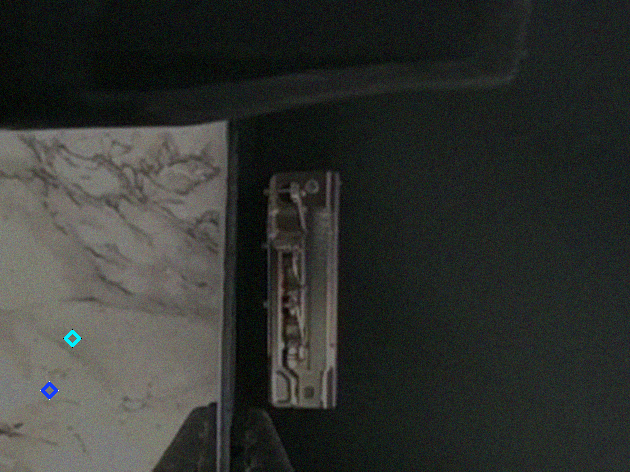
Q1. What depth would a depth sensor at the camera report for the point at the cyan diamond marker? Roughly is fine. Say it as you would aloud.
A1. thirty-five centimetres

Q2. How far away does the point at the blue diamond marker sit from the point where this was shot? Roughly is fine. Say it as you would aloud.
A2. thirty-five centimetres

